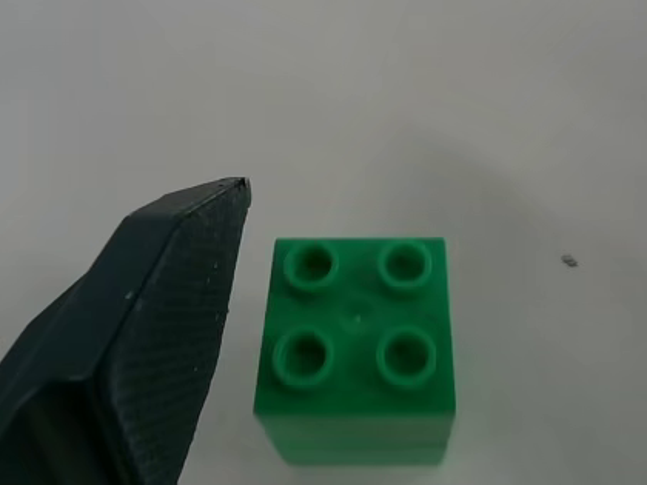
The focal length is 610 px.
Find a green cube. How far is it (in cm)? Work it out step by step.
Pixel: (359, 344)
Edge pixels: (261, 351), (452, 351)
Apparent size = 452 - 261 = 191 px
Physical size ~ 3.2 cm
Distance = focal length * physical size / apparent size = 610 * 3.2 / 191 = 10.2 cm
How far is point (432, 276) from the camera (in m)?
0.108
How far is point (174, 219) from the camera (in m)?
0.074
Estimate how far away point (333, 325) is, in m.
0.104
